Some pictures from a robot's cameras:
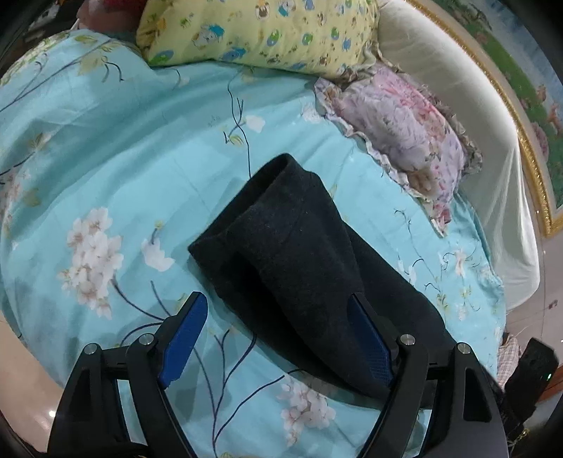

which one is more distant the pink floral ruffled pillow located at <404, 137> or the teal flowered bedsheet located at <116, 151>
the pink floral ruffled pillow
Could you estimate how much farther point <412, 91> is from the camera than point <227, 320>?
203mm
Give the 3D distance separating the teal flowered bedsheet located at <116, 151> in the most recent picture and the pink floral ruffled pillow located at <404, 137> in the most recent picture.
488mm
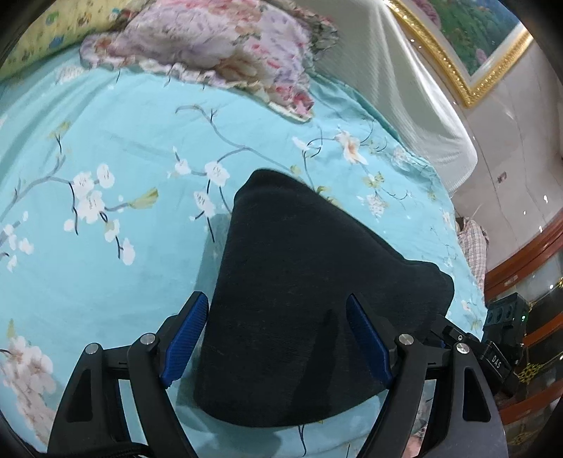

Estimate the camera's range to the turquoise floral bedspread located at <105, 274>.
109mm
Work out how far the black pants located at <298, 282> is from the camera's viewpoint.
128mm
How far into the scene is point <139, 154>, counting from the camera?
164mm
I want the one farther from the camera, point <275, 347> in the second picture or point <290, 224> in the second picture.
point <290, 224> in the second picture
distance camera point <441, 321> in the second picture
156mm
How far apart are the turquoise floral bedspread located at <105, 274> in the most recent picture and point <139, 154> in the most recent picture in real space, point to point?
118mm
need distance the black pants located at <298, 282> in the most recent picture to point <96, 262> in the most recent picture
136mm
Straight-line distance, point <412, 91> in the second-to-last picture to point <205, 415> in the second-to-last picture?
646mm
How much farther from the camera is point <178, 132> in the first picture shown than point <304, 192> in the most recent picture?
42mm
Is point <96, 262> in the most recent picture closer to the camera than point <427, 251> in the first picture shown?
yep
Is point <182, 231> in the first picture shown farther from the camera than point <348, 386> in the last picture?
yep
